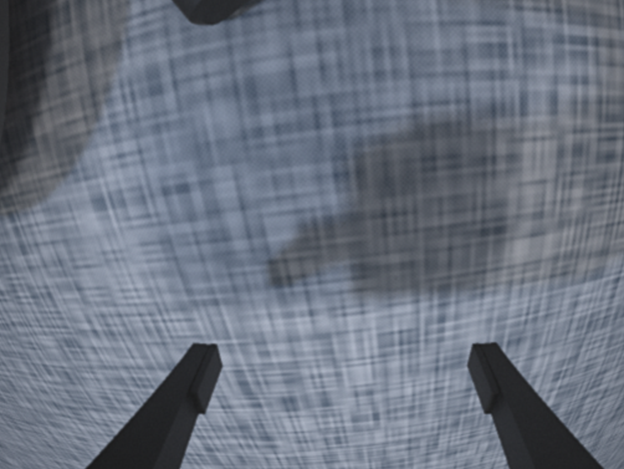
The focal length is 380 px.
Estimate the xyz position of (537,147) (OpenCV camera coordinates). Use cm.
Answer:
(7.8, -3.0, 11.1)

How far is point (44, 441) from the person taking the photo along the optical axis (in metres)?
0.219

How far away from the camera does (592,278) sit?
0.442ft

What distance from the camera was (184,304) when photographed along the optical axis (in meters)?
0.145

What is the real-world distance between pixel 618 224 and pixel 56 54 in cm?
23.3

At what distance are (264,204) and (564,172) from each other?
0.110 meters

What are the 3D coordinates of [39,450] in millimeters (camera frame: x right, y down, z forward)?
(-241, 191, 231)

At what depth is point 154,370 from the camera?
0.537 feet

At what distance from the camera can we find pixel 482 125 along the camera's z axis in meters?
0.110

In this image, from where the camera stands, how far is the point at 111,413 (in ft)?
0.609

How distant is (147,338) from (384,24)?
0.156m

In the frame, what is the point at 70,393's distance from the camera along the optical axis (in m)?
0.182

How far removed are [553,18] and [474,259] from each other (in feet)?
0.304

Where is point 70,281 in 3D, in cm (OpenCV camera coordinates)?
(-10.8, 2.2, 14.4)

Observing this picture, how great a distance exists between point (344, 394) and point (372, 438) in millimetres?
43

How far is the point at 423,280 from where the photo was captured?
0.446 feet

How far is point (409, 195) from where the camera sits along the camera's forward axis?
4.78 inches

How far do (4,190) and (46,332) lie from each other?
7.7cm
